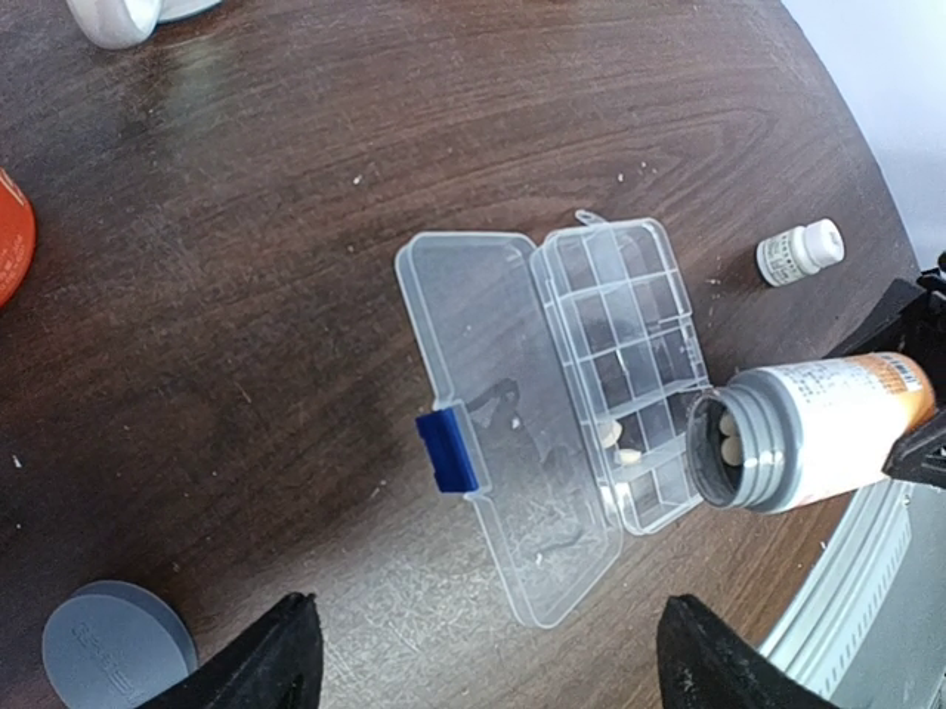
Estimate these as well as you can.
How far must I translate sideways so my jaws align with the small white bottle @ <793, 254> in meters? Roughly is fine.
right: 0.17 m
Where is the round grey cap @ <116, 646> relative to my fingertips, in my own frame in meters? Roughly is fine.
left: 0.11 m, then down: 0.03 m, then back: 0.00 m
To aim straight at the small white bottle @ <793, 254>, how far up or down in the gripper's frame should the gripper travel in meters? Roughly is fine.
up: 0.05 m
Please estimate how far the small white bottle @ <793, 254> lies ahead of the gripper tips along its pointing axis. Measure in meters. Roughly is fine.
0.19 m
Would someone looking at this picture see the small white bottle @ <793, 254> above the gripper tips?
yes
